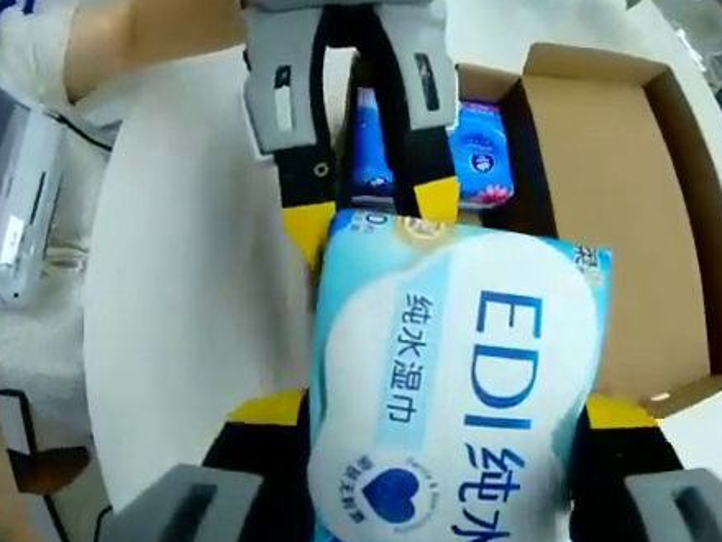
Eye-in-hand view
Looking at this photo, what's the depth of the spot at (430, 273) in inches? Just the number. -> 3.6
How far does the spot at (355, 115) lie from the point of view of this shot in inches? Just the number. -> 10.2
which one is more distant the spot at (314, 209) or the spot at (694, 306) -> spot at (694, 306)
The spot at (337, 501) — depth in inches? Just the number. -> 3.1
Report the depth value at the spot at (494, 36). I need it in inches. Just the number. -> 14.9
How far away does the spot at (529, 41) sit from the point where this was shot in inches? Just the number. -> 15.2
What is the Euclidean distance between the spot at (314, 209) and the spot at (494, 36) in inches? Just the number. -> 17.4
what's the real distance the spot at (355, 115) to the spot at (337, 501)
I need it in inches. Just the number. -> 10.2
